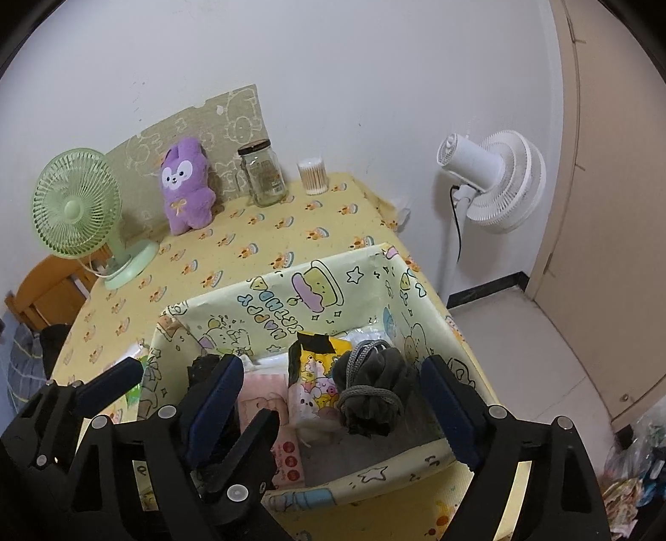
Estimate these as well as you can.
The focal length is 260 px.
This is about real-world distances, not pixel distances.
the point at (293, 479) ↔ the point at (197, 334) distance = 140 millimetres.
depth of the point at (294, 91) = 508 millimetres.
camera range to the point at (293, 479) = 133 millimetres.
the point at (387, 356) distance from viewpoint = 162 millimetres.
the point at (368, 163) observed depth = 653 millimetres.
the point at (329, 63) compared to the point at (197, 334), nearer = The point at (197, 334).
